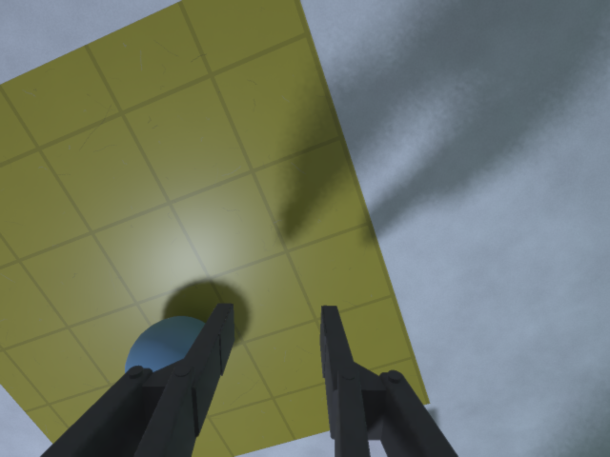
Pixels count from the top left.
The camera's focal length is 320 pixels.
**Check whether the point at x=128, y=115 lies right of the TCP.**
No

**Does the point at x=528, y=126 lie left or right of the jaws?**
Right!

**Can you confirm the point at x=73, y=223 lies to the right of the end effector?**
No

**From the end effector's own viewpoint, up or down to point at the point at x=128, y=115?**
Up, in the image.

